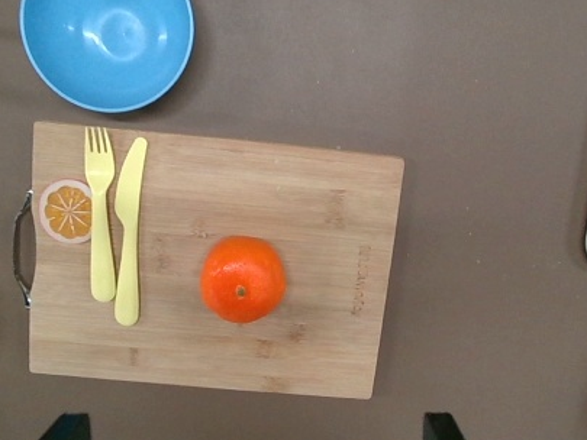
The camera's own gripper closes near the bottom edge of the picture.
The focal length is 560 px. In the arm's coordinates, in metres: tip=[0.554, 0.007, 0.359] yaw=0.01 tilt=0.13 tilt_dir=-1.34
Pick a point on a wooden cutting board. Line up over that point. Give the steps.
Wooden cutting board: pixel (323, 203)
Spot straight below the gripper: (271, 198)
Error right in the picture ≈ 0.048 m
Error up in the picture ≈ -0.005 m
Picture right, in the arm's axes = (cos(yaw), sin(yaw)) = (cos(0.01), sin(0.01)) = (1.000, 0.010)
Picture up, in the arm's axes = (-sin(yaw), cos(yaw)) = (-0.010, 1.000)
Move = error right * picture right + error up * picture up = 0.048 * (1.000, 0.010) + (-0.005) * (-0.010, 1.000) = (0.048, -0.005) m
Target = tip + move = (0.554, 0.007) + (0.048, -0.005) = (0.602, 0.002) m
Length of the move = sqrt(0.048^2 + (-0.005)^2) = 0.048 m
Lined up before the move (within 0.02 m)? 0.048 >= 0.02, so no
